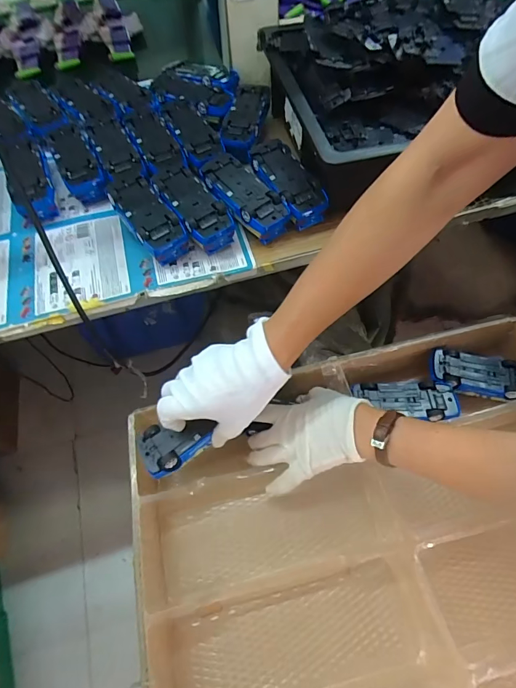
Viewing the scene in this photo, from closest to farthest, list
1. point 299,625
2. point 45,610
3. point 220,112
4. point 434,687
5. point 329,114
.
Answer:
point 434,687 < point 299,625 < point 329,114 < point 220,112 < point 45,610

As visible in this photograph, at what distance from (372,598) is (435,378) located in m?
0.268

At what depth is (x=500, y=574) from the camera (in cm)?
41.1

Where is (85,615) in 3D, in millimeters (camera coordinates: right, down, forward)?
(-422, 664, 930)

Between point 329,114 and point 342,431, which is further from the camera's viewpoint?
point 329,114

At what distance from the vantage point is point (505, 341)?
0.533m

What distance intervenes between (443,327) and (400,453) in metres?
1.062

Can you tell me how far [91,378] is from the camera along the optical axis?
0.980m

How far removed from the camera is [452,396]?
0.481 meters

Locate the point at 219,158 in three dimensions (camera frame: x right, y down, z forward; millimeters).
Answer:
(-49, -237, 485)

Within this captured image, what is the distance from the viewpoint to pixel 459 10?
51.1 cm

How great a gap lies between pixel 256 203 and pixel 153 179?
0.138 m

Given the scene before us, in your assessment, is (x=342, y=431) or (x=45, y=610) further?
(x=45, y=610)

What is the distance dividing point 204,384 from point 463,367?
1.131 ft

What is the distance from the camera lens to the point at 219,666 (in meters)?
0.387

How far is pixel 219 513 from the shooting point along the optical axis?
459mm

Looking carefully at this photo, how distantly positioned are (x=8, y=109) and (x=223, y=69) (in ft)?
1.102

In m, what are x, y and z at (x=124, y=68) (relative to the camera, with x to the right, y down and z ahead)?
(-0.253, -0.524, 0.723)

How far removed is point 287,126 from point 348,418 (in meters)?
0.426

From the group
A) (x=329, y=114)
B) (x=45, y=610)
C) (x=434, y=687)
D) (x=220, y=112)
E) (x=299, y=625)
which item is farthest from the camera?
(x=45, y=610)

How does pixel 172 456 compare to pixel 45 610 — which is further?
pixel 45 610

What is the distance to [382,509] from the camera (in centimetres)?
45.5

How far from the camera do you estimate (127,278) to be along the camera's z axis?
459mm
